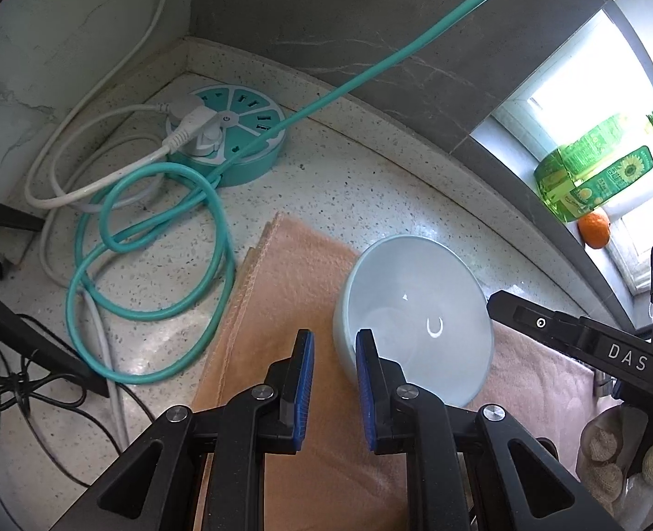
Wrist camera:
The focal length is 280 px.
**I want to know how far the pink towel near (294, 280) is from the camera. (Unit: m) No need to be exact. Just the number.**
0.19

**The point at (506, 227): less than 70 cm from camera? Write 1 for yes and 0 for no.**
1

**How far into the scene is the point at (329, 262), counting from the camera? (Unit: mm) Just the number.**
202

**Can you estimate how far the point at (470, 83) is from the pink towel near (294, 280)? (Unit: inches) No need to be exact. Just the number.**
10

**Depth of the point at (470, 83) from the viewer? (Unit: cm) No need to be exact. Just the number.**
21

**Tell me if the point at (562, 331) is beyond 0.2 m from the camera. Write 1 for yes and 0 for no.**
0

